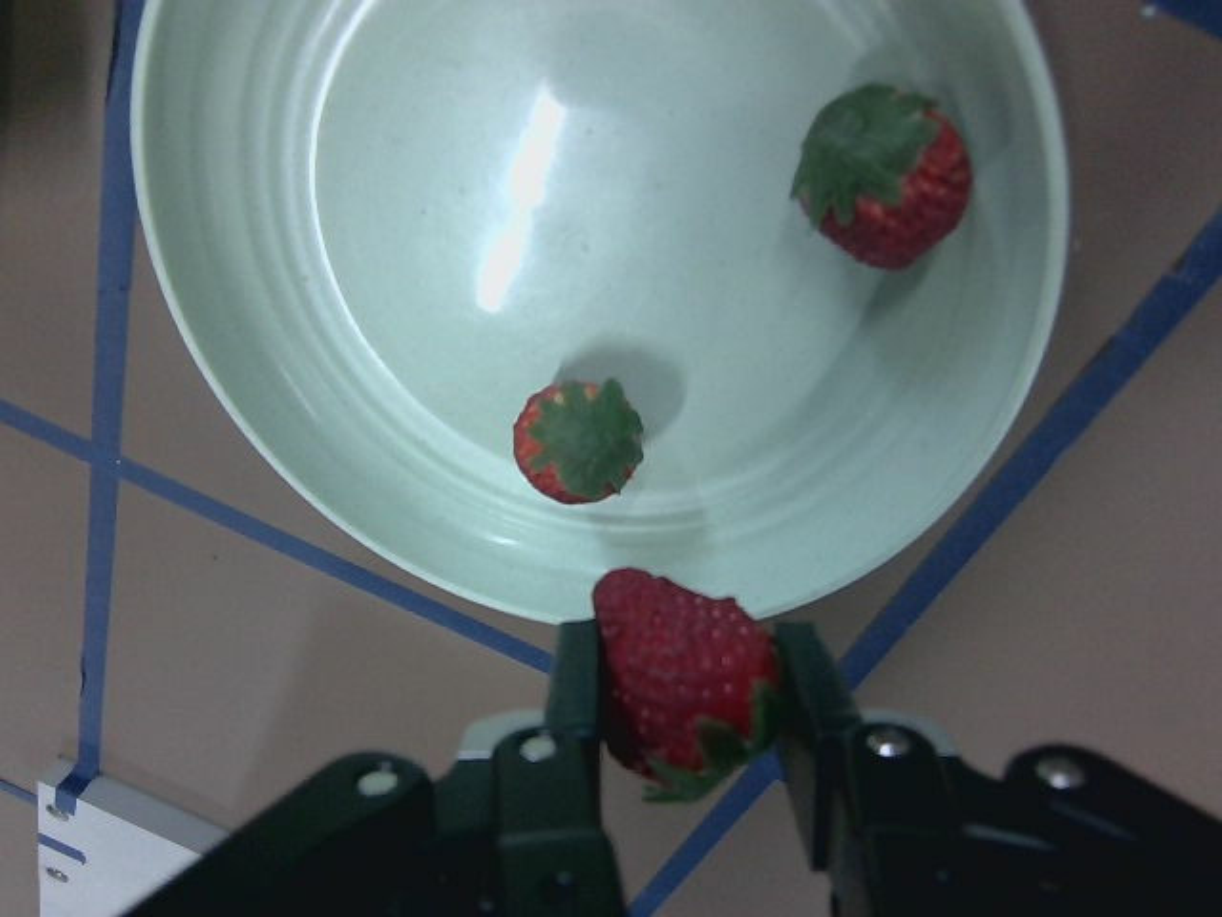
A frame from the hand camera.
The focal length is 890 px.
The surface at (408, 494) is 1.6 cm above the work surface.
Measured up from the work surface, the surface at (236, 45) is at 1.7 cm.
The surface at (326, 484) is 2.4 cm above the work surface.
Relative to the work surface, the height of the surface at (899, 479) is 1.9 cm.
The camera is 19.8 cm above the work surface.
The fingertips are 8.6 cm off the work surface.
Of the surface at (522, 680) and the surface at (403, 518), the surface at (522, 680) is lower.
